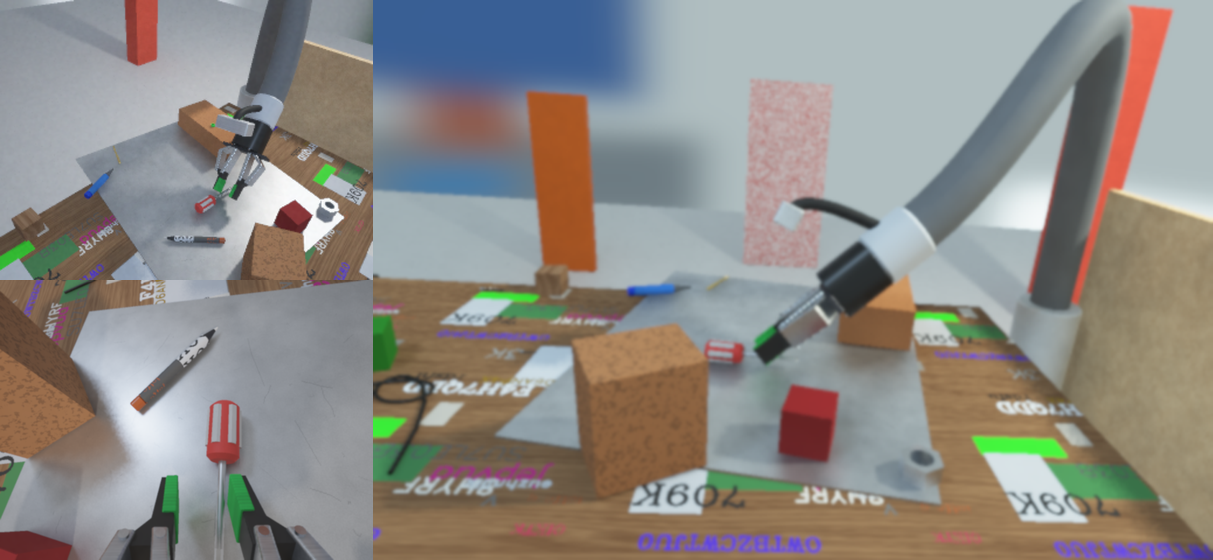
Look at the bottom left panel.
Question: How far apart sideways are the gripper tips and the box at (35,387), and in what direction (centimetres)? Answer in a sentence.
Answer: Measured sideways from the fingers, the position of the box at (35,387) is 11.3 centimetres left.

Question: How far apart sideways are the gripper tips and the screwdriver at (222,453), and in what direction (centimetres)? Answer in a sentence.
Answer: Measured sideways from the fingers, the position of the screwdriver at (222,453) is 1.3 centimetres right.

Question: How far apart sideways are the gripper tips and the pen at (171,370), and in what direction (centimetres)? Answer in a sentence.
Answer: Measured sideways from the fingers, the position of the pen at (171,370) is 2.2 centimetres left.

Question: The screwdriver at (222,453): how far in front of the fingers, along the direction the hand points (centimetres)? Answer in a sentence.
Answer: Looking down the gripper's axis, the fingertips are behind the screwdriver at (222,453) by 1.3 centimetres.

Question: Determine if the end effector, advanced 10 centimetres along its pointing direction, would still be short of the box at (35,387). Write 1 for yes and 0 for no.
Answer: 0

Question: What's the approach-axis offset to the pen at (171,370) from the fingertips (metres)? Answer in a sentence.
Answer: The fingertips would draw level with the pen at (171,370) after a forward move of 0.087 metres.

